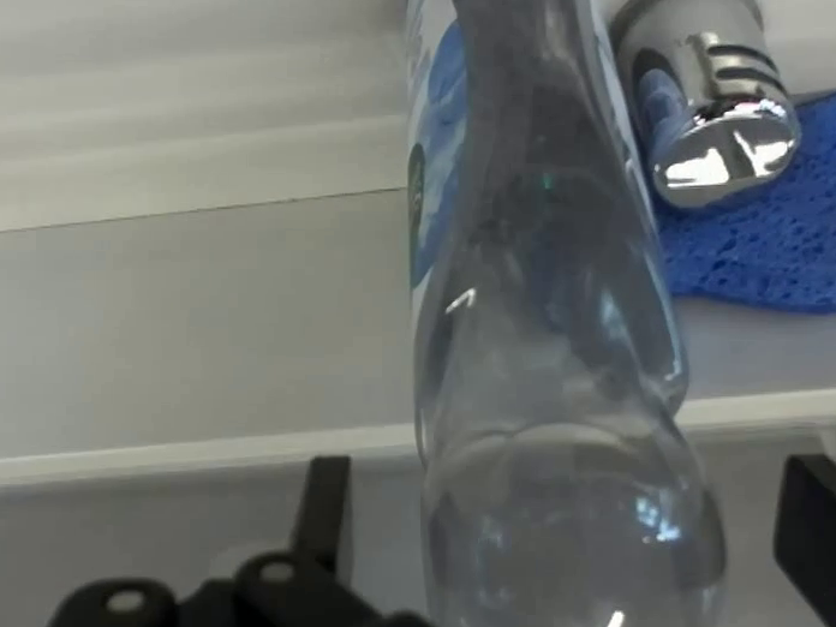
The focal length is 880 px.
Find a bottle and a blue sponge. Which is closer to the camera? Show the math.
Bottle: at (574, 556), depth ≈ 14.6 cm
Blue sponge: at (814, 244), depth ≈ 24.7 cm
Compare the depths: 14.6 < 24.7
Answer: bottle
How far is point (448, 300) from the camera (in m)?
0.165
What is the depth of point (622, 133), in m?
0.182
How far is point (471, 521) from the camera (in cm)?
15.0
